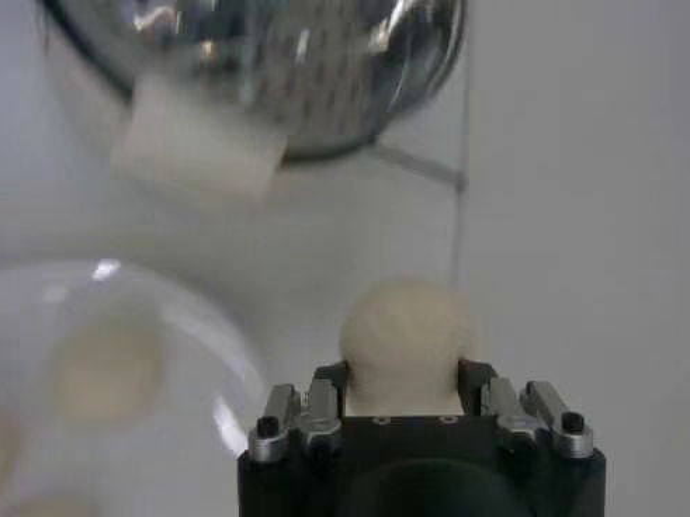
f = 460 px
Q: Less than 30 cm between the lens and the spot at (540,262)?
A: no
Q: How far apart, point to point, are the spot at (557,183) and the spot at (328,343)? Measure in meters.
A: 0.313 m
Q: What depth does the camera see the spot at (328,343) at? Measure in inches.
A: 19.8 in
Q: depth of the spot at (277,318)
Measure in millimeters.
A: 481 mm
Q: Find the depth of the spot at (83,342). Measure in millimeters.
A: 391 mm
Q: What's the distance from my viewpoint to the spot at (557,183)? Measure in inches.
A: 20.0 in
